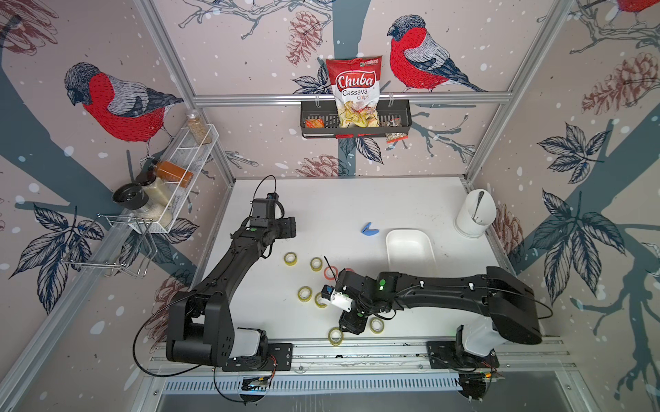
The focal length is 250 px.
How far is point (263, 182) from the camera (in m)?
0.696
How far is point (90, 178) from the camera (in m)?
0.597
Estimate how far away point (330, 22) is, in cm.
79.0
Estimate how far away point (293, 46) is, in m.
0.838
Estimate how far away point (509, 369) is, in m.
0.723
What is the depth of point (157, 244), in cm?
80.2
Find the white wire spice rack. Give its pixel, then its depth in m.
(181, 168), 0.749 m
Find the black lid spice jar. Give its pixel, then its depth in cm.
(131, 196), 59.0 cm
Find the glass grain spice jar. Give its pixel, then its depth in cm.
(199, 132), 86.6 cm
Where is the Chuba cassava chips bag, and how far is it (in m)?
(355, 81), 0.817 m
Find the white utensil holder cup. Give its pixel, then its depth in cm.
(476, 214), 97.6 cm
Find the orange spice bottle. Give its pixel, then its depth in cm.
(172, 172), 73.1 cm
